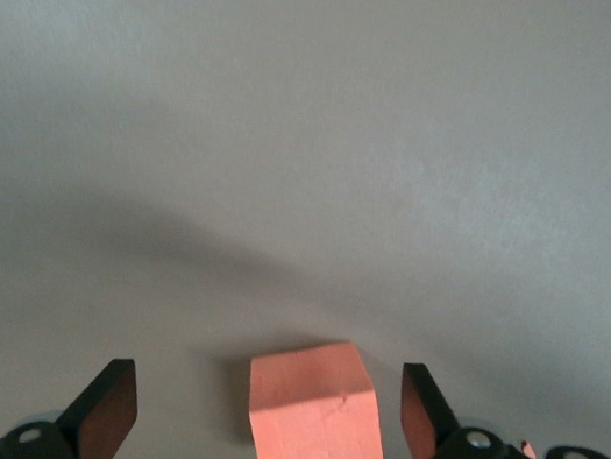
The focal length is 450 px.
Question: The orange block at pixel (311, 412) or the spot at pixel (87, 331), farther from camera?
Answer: the spot at pixel (87, 331)

